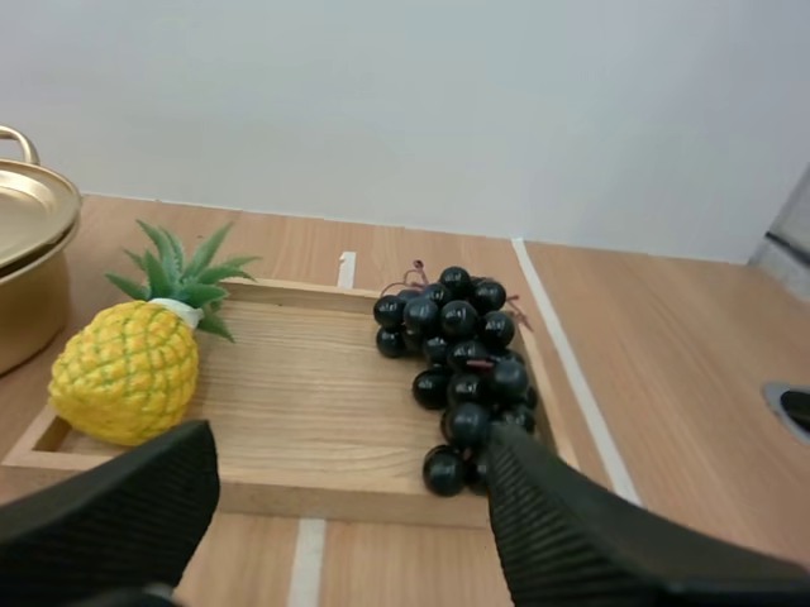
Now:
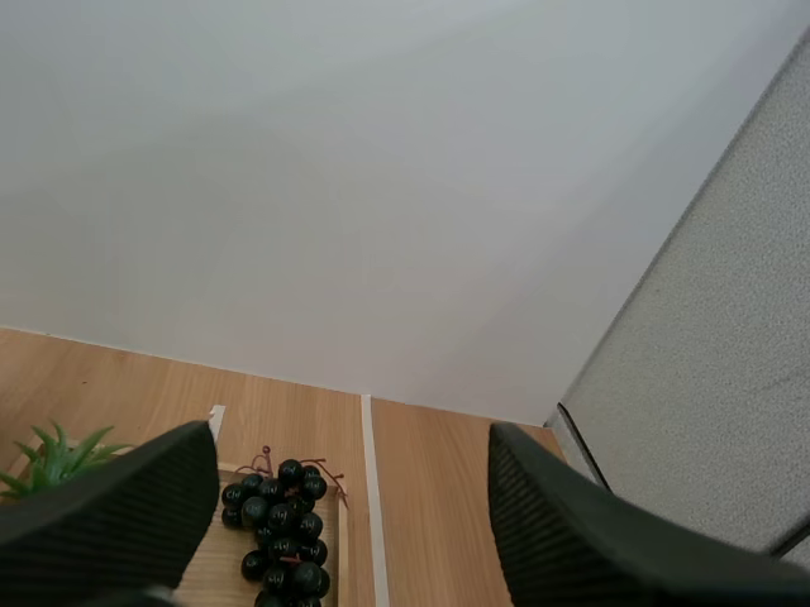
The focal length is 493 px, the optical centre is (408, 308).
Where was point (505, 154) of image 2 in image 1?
out of view
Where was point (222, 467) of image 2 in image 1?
[363, 293]
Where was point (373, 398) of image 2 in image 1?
[527, 242]
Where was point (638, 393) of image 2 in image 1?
out of view
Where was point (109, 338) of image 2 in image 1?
[219, 196]
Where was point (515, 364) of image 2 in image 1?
[711, 174]
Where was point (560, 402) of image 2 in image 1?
[768, 232]
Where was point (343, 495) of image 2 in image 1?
[523, 317]
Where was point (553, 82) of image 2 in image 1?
out of view
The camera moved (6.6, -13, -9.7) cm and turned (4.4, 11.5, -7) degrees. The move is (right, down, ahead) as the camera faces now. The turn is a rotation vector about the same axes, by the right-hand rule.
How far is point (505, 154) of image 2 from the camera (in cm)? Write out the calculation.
Match in image 1: out of view, so can't triangulate
Depth ≈ 47.1 cm
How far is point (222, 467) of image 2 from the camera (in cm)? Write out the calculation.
Match in image 1: (363, 293)
Lens distortion: small
Without the rotation = (363, 293) rotated by (-4.4, -11.5, 7) degrees = (260, 319)
Disparity in y = 319 - 467 = -148 px
Pixels from centre = 319 - 308 = 11 px
Depth = (focal length * move down - pixels from centre * move ahead) / disparity = (493 * (-13) - 11 * (-9.7)) / (-148) = (-6409 - (-106.7)) / (-148) = -6302.3 / (-148) = 42.6 cm
